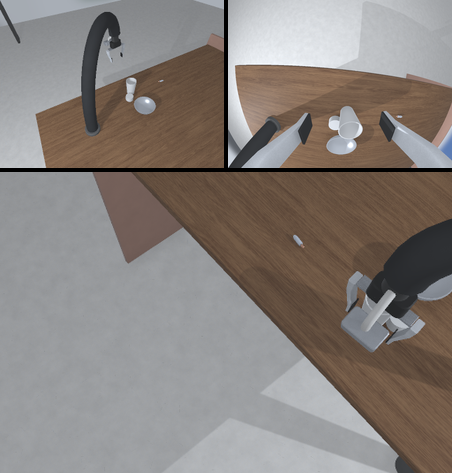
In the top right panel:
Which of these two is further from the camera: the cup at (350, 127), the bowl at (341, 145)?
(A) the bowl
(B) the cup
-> A
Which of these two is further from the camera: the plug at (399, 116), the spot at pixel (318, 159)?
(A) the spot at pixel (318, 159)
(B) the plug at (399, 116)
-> A
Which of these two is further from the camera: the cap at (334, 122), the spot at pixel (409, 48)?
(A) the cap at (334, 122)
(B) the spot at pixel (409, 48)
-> B
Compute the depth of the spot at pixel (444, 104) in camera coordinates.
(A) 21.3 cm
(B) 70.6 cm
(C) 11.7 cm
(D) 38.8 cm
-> D
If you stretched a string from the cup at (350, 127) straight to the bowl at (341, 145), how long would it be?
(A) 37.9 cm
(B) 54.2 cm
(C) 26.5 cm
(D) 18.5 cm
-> D
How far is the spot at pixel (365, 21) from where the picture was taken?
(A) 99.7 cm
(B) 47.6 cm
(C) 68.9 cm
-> A
